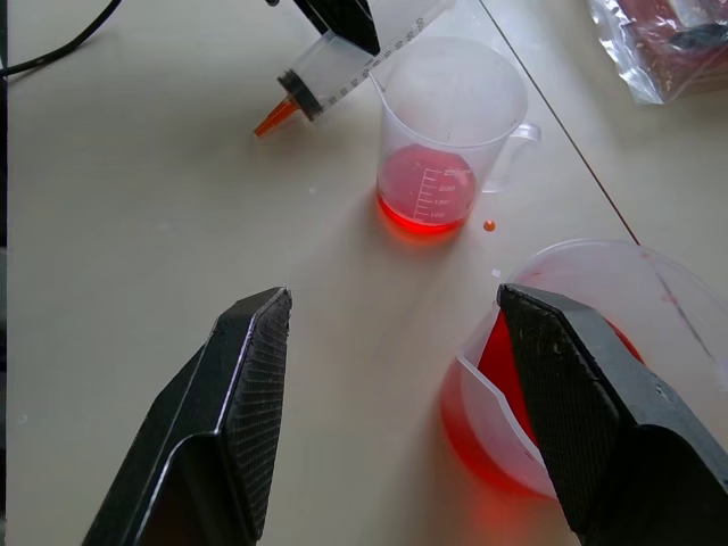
From where the camera stands, is pixel x=504, y=61 or pixel x=521, y=201 closer?

The nearer one is pixel x=504, y=61.

Give me the depth of pixel x=590, y=150. No need to be exact.

It's about 33 cm away.

Pixel x=173, y=421 vs pixel x=391, y=282, which is nearer the lens?

Pixel x=173, y=421, it seems.

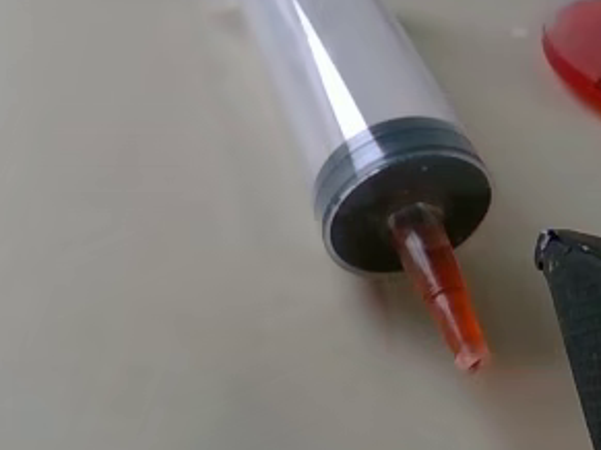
From where the camera stands, is pixel x=583, y=273 or pixel x=333, y=246 closer?

The nearer one is pixel x=583, y=273.

Give me the depth of pixel x=308, y=184. No need to be exact.

It's about 19 cm away.

Pixel x=219, y=23 vs pixel x=290, y=442, which is nearer the lens?

Pixel x=290, y=442, it seems.

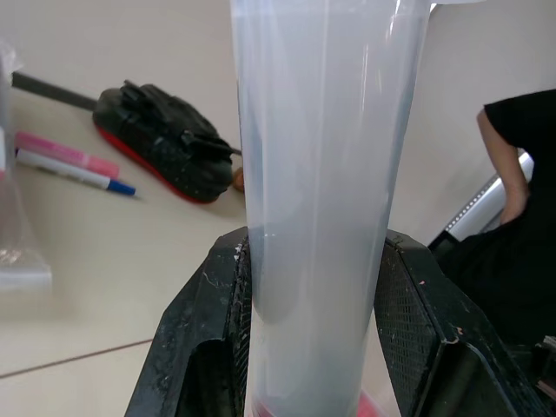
From where the camera stands, is pixel x=111, y=142 or pixel x=434, y=321 closer?

The nearer one is pixel x=434, y=321.

Give me the depth of pixel x=96, y=127. No need to be exact.

It's about 49 cm away.

Pixel x=275, y=102 vs pixel x=27, y=155, which is nearer the lens?

Pixel x=275, y=102, it seems.

